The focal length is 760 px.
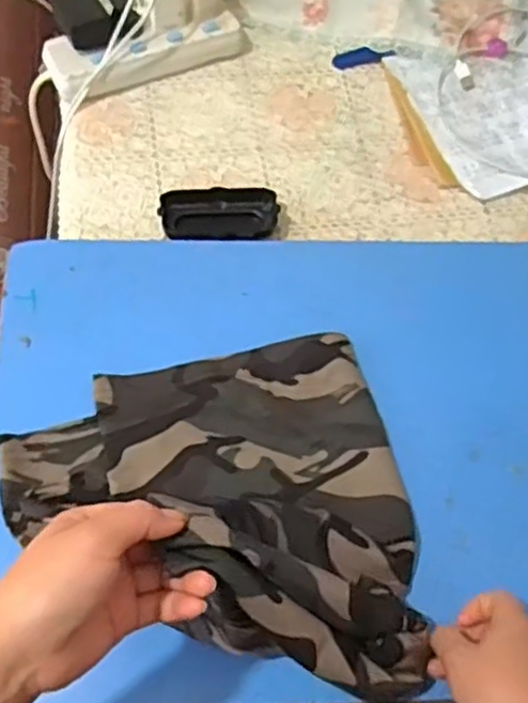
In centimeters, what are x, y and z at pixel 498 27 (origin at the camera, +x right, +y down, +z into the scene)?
(26.7, -36.9, 87.4)

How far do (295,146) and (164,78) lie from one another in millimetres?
164

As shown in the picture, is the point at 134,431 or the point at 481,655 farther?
the point at 134,431

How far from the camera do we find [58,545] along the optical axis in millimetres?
344

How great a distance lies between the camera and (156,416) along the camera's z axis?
1.969 ft

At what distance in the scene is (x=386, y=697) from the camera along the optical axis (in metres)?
0.490

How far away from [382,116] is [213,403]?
40.1 cm

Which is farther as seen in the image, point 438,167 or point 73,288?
point 438,167

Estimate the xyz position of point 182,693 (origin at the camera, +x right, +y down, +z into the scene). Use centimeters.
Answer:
(-5.8, 24.1, 52.6)

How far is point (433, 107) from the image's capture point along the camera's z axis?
2.711 feet

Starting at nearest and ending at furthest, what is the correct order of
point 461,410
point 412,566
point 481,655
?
point 481,655
point 412,566
point 461,410

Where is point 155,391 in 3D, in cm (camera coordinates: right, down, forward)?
(-8.9, 3.3, 61.6)

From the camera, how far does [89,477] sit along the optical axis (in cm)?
58.1

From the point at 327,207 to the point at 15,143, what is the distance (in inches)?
26.88

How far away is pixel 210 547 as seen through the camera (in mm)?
385

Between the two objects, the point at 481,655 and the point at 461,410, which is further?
the point at 461,410

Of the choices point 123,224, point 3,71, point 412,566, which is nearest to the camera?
point 412,566

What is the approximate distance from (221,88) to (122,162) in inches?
5.74

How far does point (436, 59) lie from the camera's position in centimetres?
84.8

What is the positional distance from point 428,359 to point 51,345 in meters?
0.330

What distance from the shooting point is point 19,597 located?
32.8 centimetres

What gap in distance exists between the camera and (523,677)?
0.461m

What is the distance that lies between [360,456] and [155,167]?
371 millimetres
